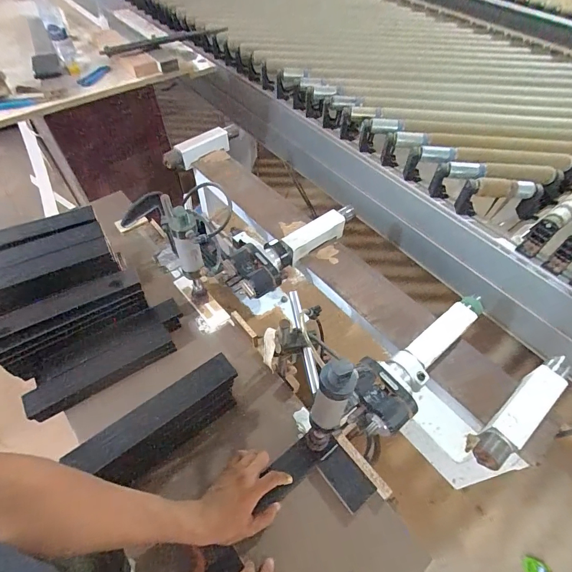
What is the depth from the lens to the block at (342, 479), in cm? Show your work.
Opposite edges: (325, 455), (365, 502)
True span parallel to the image plane ≈ 11.1 cm
Span in pixels = √((365 - 325)² + (502 - 455)²) = 62 px
Focal length ≈ 350 px
Depth = focal length × true span / span in pixels = 350 × 11.1 / 62 = 62.7 cm
